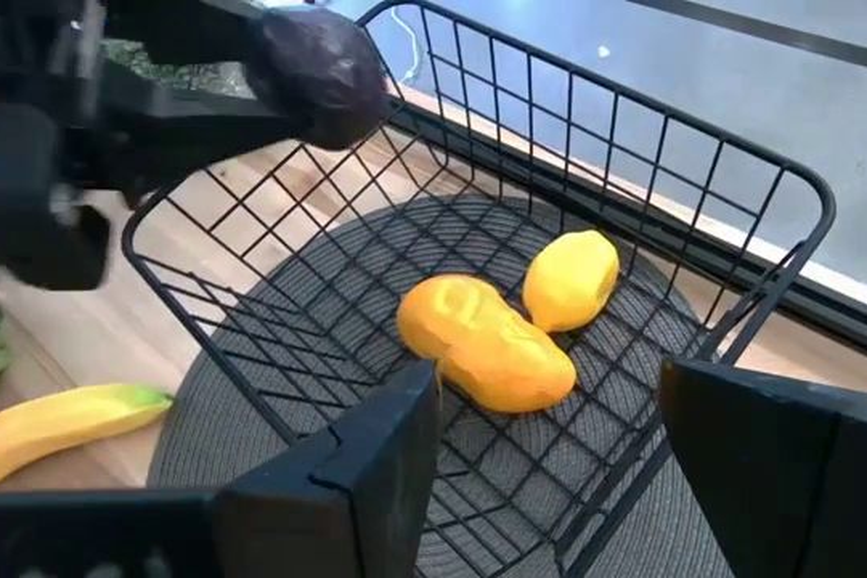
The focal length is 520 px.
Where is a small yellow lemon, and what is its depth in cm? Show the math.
Location: (570, 276)
Edge pixels: (532, 319), (610, 241)
Span in pixels = √((610 - 532)² + (319 - 241)²) = 110 px
Actual span ≈ 6.8 cm
Distance = focal length · actual span / span in pixels = 520 · 6.8 / 110 = 32.1 cm
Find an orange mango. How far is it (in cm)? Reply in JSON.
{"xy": [482, 344], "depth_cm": 29.2}
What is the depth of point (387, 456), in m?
0.07
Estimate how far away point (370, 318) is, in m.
0.37
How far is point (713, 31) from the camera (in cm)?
166.4
